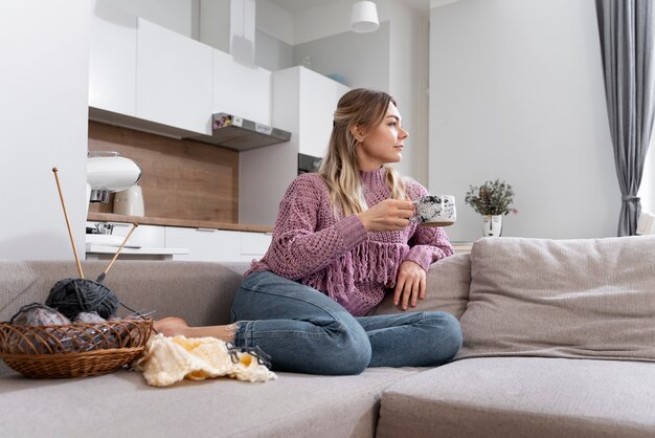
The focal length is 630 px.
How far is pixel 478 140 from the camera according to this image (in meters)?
4.91

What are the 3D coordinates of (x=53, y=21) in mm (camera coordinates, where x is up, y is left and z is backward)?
(553, 767, -1768)

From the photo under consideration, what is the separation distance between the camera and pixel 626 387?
4.16 ft

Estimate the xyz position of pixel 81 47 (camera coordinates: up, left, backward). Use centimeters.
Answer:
(50, 72, -183)

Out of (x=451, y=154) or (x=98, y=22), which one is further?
(x=451, y=154)

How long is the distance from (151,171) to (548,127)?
2.88 meters

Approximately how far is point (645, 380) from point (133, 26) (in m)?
3.54

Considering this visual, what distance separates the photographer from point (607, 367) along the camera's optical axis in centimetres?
148

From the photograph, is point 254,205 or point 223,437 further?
point 254,205

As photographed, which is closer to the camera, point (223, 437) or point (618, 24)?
point (223, 437)

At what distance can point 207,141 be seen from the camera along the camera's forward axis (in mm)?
4867

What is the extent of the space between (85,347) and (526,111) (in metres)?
4.09

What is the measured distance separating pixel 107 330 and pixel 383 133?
113 cm

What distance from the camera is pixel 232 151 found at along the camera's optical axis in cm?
515

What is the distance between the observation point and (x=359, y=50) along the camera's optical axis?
5.47 metres

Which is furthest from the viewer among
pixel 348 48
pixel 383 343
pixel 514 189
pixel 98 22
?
pixel 348 48

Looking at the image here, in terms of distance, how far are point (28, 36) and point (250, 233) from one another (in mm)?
2585

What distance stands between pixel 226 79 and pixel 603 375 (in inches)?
145

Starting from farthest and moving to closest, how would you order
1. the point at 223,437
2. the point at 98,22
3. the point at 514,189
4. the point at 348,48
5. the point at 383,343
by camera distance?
the point at 348,48 → the point at 514,189 → the point at 98,22 → the point at 383,343 → the point at 223,437

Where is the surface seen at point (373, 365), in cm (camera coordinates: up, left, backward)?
(-38, -12, -165)

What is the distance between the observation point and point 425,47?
5.71 metres

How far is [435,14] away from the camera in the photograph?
519cm

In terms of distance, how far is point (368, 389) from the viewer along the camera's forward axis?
52.4 inches
